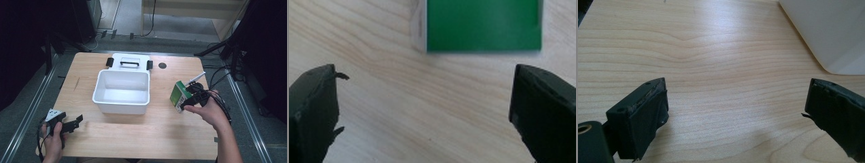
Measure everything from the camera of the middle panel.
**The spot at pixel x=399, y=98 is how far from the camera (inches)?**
8.3

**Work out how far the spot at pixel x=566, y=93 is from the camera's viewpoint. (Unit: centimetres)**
8.3

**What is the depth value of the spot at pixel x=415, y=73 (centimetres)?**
20.8

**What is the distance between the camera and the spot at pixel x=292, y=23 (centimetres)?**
19.5

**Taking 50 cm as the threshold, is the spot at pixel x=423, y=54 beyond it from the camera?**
no

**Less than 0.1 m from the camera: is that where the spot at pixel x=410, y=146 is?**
no

